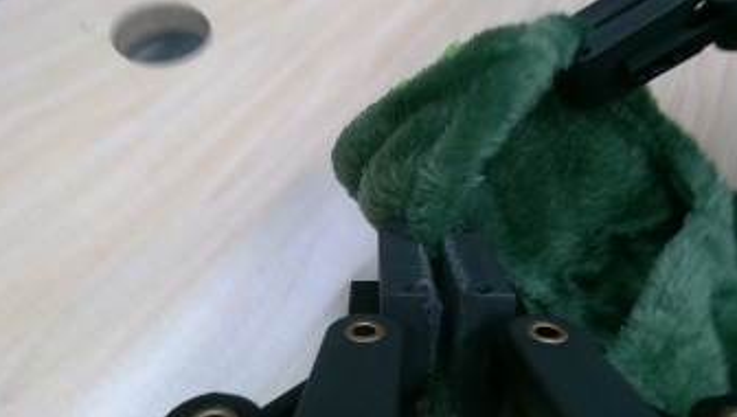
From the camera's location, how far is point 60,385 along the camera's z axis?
6.47 inches

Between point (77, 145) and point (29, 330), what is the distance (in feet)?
0.279

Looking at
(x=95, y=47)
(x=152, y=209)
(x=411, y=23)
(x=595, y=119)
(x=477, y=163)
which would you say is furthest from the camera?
(x=411, y=23)

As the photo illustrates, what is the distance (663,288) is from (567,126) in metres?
0.060

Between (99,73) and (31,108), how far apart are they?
0.113 feet

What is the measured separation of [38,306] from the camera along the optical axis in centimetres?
17.8

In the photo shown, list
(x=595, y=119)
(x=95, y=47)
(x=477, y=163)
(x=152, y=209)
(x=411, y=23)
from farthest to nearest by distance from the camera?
(x=411, y=23)
(x=95, y=47)
(x=152, y=209)
(x=595, y=119)
(x=477, y=163)

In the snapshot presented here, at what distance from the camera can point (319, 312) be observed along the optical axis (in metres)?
0.184

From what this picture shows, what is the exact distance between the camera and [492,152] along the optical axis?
99mm

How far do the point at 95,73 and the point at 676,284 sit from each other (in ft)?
0.856

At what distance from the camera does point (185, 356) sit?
0.172m

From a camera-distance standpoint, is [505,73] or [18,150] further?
[18,150]

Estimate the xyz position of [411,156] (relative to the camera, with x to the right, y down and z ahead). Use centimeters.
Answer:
(1.0, -1.2, 10.8)

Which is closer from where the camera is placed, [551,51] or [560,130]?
[551,51]

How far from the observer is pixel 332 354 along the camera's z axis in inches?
2.64

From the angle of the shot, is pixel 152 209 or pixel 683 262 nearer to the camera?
pixel 683 262

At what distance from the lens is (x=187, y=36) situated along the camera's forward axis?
0.271 meters

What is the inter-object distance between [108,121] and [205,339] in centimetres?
11.9

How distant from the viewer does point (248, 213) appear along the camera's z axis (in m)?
0.205

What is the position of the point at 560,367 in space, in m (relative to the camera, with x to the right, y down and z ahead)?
(0.026, 0.022, 0.063)

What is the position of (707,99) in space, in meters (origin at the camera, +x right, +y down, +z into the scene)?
(0.193, -0.062, 0.266)

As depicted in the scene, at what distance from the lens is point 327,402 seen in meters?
0.057

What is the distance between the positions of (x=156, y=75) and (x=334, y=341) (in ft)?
0.716
